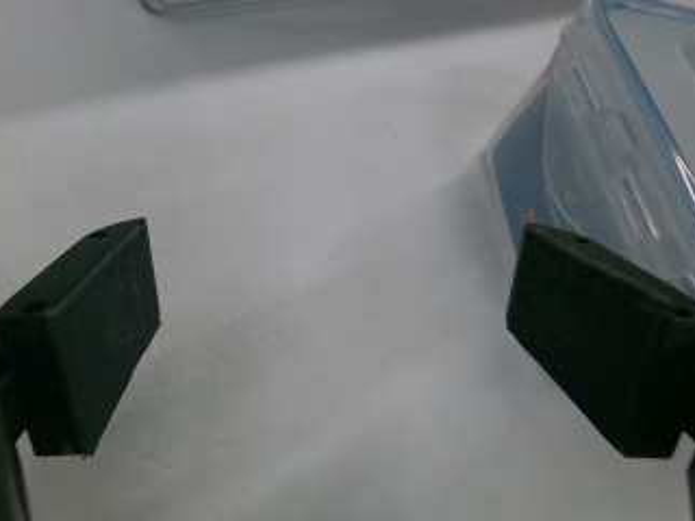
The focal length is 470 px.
Determine whether the box at column 643, row 140 is located at a distance greater than 3 in from the camera.
1. No
2. Yes
2
What is the depth value of point column 615, row 142?
1. 8 in
2. 6 in
2
Tell me the distance from the camera to point column 248, row 27.
1. 4 in
2. 8 in
2
From the camera's viewpoint, is point column 578, row 357 closer in than point column 177, row 215?
1. Yes
2. No
1
Tell me the distance from the camera to point column 428, row 307.
1. 11 in
2. 6 in
2
So how far away from us is point column 326, row 487 in this picture?
1. 2 in
2. 3 in
3. 1 in
4. 5 in
4
If I'm looking through this camera, how far away is point column 250, row 309?
1. 45 in
2. 23 in
3. 11 in
4. 6 in
4
Please compute the straight-line distance between point column 428, row 307 and the box at column 643, row 140.
1. 2 in
2. 3 in
2
